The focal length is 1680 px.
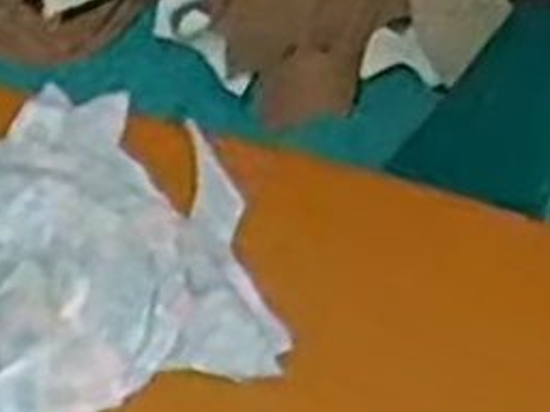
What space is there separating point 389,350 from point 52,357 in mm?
135

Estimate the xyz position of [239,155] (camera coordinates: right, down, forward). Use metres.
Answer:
(-0.014, -0.021, 0.688)

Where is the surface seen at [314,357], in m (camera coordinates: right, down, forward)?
(0.016, 0.060, 0.667)

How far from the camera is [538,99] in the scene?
2.531 ft

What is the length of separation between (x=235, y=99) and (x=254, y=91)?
0.40 inches

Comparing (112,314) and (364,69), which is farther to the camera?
(364,69)

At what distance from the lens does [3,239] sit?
65.9cm

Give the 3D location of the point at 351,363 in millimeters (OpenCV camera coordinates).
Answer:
(31, 63, 669)

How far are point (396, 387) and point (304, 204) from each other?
0.269 ft

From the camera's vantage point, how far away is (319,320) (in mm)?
667

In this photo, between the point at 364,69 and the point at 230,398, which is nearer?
the point at 230,398

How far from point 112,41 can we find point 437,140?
0.538 feet

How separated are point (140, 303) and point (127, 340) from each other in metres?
0.015

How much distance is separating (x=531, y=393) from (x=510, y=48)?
181 mm

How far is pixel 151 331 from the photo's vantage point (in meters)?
0.633

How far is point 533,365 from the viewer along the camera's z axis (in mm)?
666

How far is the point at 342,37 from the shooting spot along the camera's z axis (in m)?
0.804

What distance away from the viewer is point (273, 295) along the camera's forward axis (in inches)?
26.20

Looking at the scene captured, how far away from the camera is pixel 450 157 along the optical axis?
0.785 metres

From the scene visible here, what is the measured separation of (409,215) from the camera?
662 millimetres

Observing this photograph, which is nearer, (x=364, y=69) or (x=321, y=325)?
(x=321, y=325)
